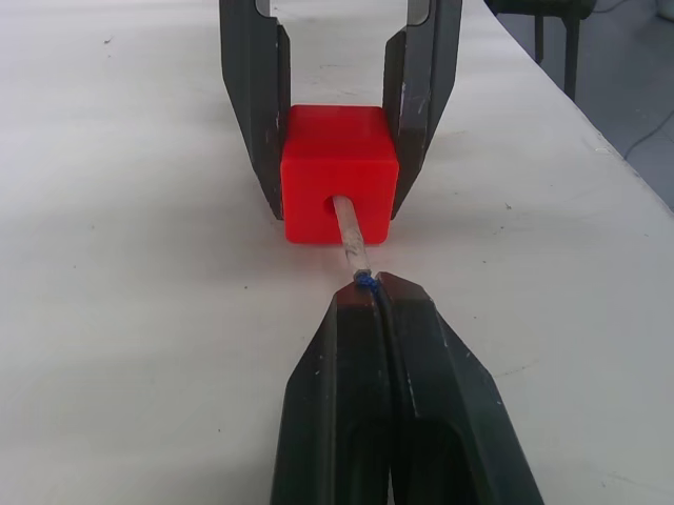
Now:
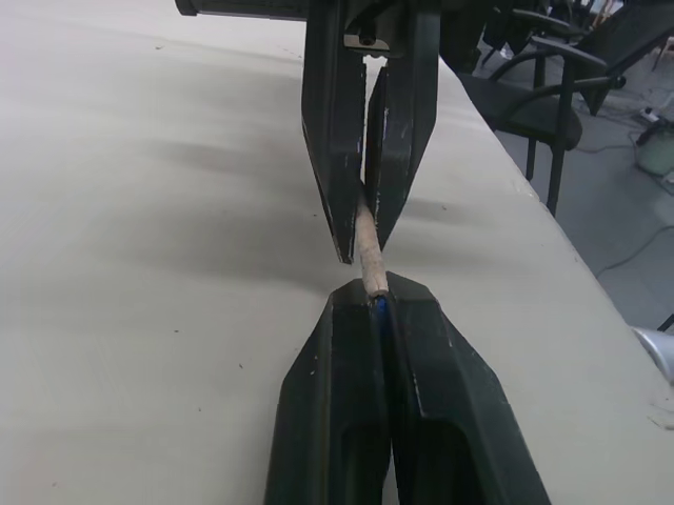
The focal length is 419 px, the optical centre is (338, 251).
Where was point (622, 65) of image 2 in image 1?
out of view
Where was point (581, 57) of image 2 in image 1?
out of view
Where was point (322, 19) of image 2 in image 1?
moved
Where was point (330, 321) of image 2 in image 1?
on the gripper
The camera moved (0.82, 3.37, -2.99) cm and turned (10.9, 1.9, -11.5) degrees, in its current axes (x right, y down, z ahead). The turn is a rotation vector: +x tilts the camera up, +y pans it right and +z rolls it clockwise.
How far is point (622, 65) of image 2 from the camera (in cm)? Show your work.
Match in image 1: out of view, so can't triangulate
Estimated depth: about 90.5 cm
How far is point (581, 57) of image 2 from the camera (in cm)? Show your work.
Match in image 1: out of view, so can't triangulate
Estimated depth: about 90.6 cm
